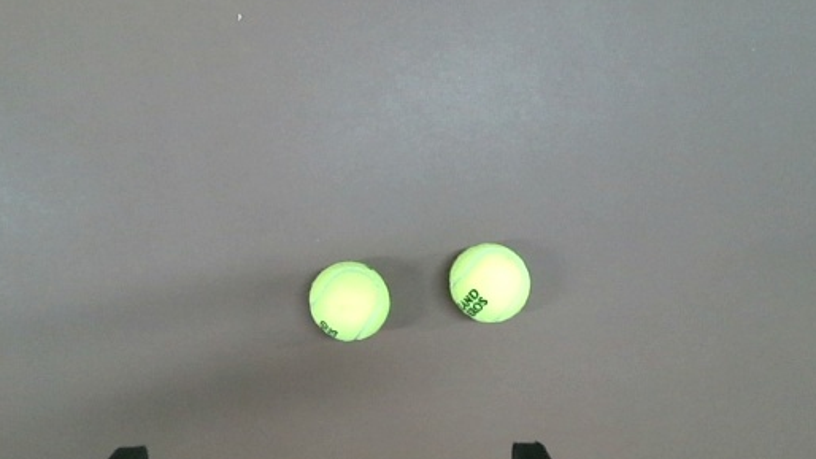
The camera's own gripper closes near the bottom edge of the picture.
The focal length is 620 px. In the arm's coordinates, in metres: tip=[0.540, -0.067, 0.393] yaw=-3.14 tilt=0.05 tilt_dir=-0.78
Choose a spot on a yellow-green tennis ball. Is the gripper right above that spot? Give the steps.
Yellow-green tennis ball: at (348, 296)
Where the gripper would land: (370, 268)
Error right in the image ≈ -0.017 m
Error up in the image ≈ -0.020 m
Image right, in the arm's axes = (cos(yaw), sin(yaw)) = (cos(-3.14), sin(-3.14)) = (-1.000, -0.002)
Image up, in the arm's axes = (-sin(yaw), cos(yaw)) = (0.002, -1.000)
Move = error right * image right + error up * image up = -0.017 * (-1.000, -0.002) + (-0.020) * (0.002, -1.000) = (0.017, 0.020) m
Goal = tip + move = (0.540, -0.067) + (0.017, 0.020) = (0.557, -0.047) m
Distance to move = sqrt(0.017^2 + 0.020^2) = 0.026 m
Lined up (within 0.02 m)? 0.026 >= 0.02, so no
